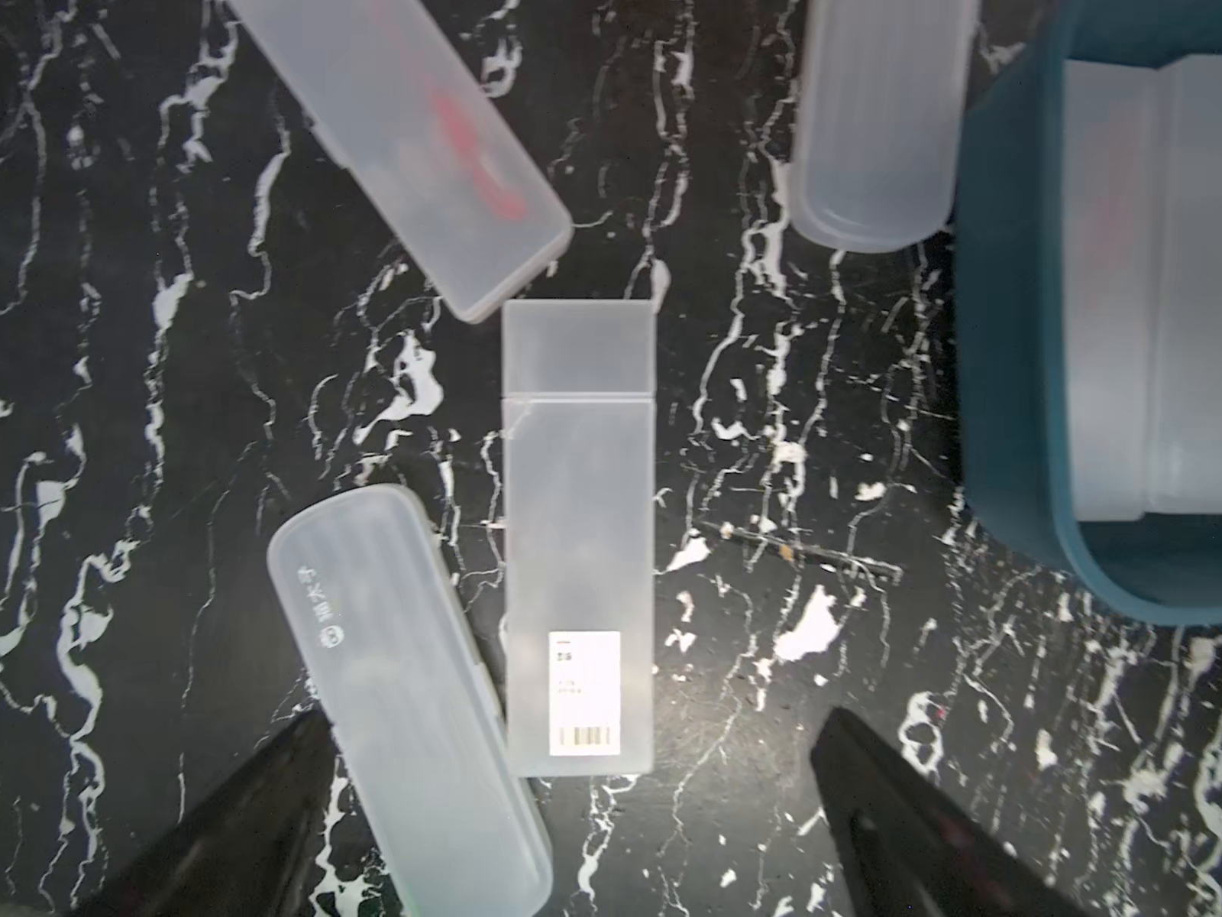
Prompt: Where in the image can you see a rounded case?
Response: (401,691)

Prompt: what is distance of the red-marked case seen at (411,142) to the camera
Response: The red-marked case seen at (411,142) sits about 9.0 in away.

